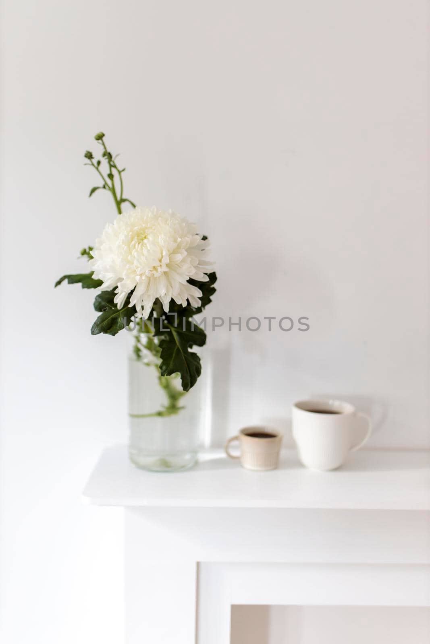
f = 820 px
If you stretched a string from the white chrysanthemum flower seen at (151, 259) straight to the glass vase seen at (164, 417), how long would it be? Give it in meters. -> 0.27 metres
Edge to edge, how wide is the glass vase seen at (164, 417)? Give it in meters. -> 0.12 metres
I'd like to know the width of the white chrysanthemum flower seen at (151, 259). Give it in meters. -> 0.16 metres
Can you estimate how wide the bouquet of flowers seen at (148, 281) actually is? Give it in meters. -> 0.22 metres
